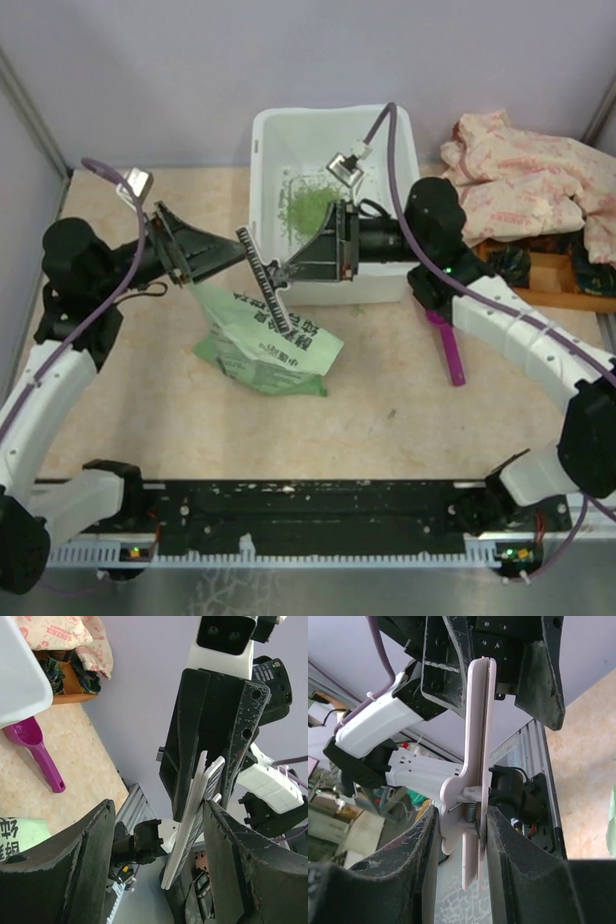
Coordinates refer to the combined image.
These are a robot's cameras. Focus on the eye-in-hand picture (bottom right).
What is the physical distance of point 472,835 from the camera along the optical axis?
0.15 m

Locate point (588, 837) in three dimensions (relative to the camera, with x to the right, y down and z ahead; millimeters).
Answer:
(221, 119, 475)

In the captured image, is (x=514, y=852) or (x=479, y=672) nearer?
(x=514, y=852)

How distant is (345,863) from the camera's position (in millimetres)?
4008

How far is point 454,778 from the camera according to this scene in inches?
5.52

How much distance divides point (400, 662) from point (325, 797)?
13.369ft

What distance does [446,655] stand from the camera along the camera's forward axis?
20.0cm

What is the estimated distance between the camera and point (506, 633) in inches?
8.15

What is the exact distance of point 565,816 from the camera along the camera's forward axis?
542 mm

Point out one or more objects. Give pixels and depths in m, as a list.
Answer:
- long white spring clip [477,744]: 0.137 m

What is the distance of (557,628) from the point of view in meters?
0.18

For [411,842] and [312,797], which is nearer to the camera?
[411,842]

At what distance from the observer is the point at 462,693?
0.17m

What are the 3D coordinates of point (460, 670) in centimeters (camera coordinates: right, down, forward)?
(-0.1, -6.4, 17.9)

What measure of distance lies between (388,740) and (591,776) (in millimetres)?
395

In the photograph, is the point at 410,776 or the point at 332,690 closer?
the point at 410,776

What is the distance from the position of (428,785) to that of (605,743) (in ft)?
1.17

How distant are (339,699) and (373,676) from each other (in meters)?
0.11
